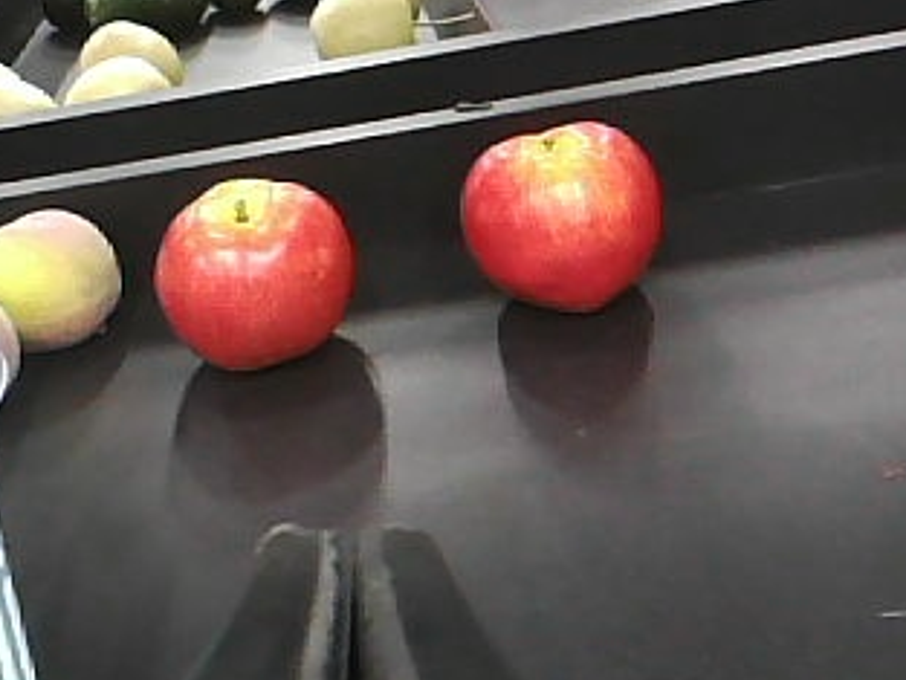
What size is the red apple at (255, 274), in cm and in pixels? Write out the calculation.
Actual size ~ 9.6 cm
Endpoints: (154, 274), (351, 274)
Apparent size = 351 - 154 = 197 px
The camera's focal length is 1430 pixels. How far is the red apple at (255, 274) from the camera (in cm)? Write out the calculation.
Depth = focal length * actual size / apparent size = 1430 * 9.6 / 197 = 69.7 cm
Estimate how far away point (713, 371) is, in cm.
64.0
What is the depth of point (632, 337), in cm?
67.9
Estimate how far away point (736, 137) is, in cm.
78.8
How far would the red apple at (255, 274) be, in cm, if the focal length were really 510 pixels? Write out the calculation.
Depth = focal length * actual size / apparent size = 510 * 9.6 / 197 = 24.9 cm
